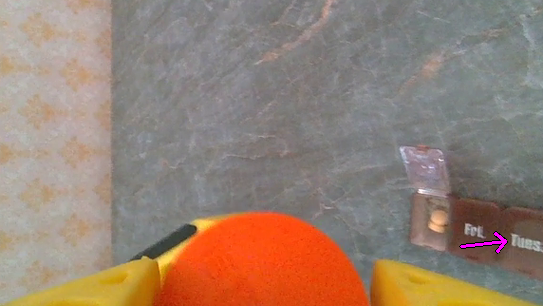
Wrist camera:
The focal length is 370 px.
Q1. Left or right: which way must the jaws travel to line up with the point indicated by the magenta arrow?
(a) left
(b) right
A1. b

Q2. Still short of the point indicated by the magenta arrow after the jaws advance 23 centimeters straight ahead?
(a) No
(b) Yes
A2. a

